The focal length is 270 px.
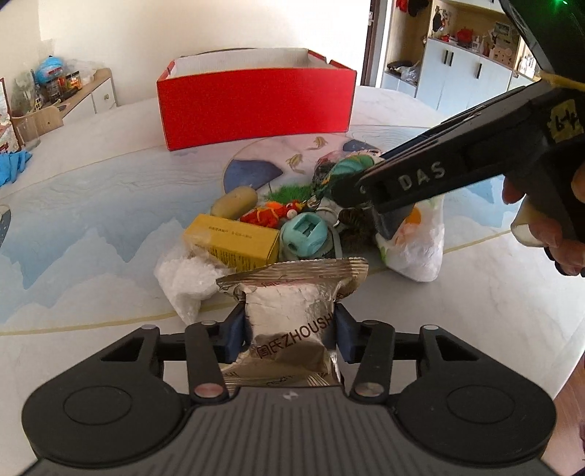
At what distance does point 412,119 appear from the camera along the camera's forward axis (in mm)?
502

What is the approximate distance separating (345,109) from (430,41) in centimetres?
257.3

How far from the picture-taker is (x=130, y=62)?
2.918ft

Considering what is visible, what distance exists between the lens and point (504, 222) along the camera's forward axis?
11.07 inches

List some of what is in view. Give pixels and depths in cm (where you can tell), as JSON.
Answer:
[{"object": "silver foil packet", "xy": [293, 315], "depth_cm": 12.6}, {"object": "yellow carton", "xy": [234, 242], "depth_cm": 19.7}, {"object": "crumpled clear wrapper", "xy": [187, 278]}, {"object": "open red box", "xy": [256, 106], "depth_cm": 34.1}, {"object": "white plastic bag", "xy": [417, 245], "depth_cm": 18.2}]

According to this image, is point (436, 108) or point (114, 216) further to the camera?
point (436, 108)

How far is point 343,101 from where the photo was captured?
36.7cm

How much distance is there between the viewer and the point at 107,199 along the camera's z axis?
279 mm

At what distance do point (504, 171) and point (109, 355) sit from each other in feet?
0.545

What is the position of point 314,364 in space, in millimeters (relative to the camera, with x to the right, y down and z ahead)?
(12, 55, 117)

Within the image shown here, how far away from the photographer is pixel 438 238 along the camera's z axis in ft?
0.606

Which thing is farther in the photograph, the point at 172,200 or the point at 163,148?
the point at 163,148

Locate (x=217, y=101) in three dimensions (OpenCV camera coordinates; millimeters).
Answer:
(-93, -188, 319)

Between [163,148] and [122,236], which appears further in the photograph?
[163,148]

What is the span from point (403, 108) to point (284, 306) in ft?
2.008

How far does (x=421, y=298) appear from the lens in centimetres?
20.4

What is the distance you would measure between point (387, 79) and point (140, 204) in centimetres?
325.3

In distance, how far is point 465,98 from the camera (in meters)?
1.743
